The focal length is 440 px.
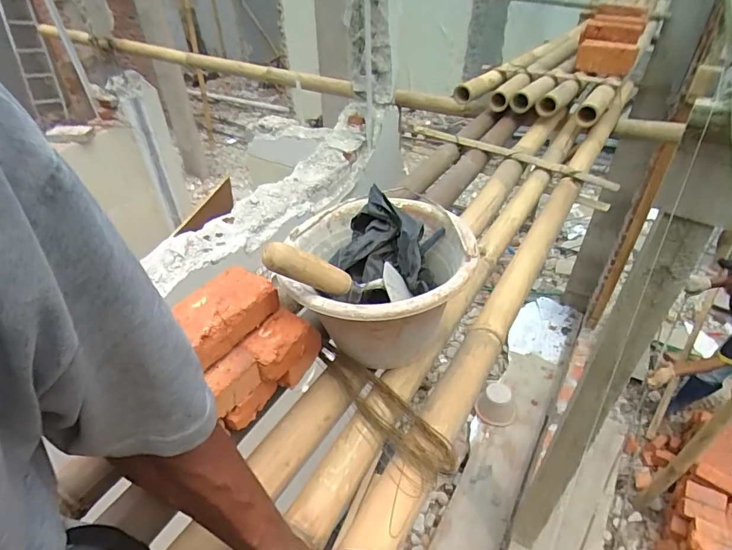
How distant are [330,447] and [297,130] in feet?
5.072

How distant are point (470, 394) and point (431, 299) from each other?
7.72 inches

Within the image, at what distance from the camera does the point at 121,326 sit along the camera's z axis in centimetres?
23.7

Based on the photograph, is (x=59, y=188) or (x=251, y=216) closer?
(x=59, y=188)

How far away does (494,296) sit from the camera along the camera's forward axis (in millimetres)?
733

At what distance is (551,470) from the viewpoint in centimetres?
179.7

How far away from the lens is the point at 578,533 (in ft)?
7.119

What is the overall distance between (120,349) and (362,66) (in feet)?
4.722

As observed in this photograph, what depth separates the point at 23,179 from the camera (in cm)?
17.4

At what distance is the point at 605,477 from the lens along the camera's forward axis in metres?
2.354

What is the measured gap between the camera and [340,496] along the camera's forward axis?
0.503 meters

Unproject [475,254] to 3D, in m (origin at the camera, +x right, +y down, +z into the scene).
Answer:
(0.135, -0.025, 0.547)

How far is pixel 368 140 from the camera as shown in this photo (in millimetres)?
1560

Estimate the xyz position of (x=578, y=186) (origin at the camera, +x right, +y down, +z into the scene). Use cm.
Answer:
(49.9, -20.8, 104.3)

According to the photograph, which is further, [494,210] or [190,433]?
[494,210]

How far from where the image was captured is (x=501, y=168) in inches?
43.79

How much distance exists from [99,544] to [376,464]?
0.287 metres

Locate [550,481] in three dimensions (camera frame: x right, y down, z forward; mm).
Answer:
(764, 854, 1835)

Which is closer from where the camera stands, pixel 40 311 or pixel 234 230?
pixel 40 311

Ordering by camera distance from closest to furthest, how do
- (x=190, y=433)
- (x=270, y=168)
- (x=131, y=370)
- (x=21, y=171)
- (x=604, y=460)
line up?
(x=21, y=171), (x=131, y=370), (x=190, y=433), (x=270, y=168), (x=604, y=460)

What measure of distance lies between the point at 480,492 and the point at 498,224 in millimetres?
2203

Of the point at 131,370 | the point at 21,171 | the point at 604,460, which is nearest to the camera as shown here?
the point at 21,171

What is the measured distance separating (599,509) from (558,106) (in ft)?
6.818
